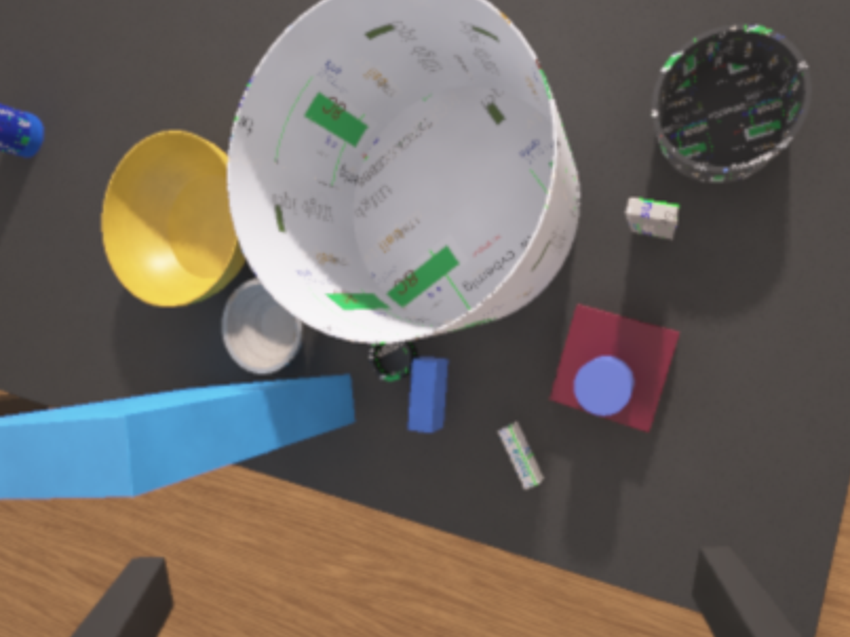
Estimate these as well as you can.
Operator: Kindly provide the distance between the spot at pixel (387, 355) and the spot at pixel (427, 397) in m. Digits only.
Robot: 0.07
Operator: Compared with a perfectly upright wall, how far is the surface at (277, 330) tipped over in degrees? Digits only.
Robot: 89
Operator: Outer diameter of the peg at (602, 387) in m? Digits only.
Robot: 0.04
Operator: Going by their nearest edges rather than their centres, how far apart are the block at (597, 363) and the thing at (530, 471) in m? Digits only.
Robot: 0.04
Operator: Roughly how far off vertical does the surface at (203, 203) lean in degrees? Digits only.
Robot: 90
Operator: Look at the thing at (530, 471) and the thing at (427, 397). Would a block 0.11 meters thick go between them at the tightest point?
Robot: nope
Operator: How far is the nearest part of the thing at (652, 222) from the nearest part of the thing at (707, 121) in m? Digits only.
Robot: 0.03
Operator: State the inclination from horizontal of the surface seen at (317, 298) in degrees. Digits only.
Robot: 87
